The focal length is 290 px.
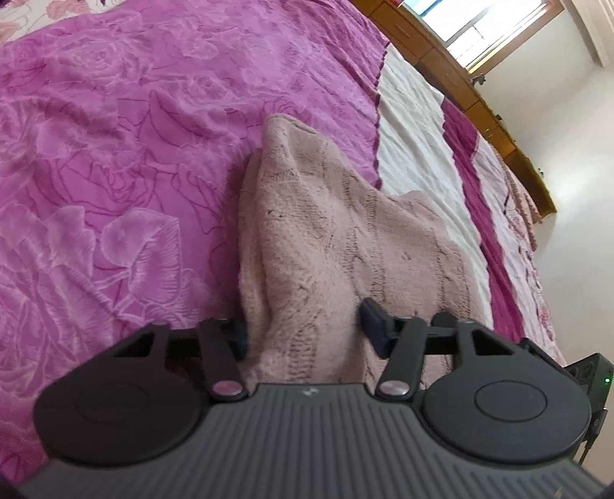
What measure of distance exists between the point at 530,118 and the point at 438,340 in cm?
338.4

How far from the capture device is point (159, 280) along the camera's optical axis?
0.411ft

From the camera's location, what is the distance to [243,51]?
0.301m

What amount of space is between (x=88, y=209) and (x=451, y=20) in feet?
10.267

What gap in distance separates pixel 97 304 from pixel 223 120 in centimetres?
16.9

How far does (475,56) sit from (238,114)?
3.100 m

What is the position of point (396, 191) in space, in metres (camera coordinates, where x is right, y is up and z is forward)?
(0.115, 0.059, 0.367)

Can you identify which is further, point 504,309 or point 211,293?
point 504,309

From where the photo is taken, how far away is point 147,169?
0.506 feet

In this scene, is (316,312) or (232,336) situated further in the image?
(316,312)

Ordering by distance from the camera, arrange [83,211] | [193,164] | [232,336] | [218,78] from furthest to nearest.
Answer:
[218,78]
[193,164]
[83,211]
[232,336]

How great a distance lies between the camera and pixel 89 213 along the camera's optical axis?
0.116 m

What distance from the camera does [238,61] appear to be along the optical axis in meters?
0.280

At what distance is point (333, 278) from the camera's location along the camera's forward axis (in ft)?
0.446

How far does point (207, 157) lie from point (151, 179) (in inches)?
1.88

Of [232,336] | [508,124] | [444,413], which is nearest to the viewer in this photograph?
[444,413]

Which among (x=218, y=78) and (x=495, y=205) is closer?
(x=218, y=78)

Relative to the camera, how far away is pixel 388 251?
178mm

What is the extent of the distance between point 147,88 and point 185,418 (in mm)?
228

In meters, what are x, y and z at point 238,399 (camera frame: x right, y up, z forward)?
(-0.017, -0.038, 0.057)

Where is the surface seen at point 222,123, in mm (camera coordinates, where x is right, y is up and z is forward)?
(-72, 91, 210)

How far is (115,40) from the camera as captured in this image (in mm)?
181

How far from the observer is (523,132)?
2.299m
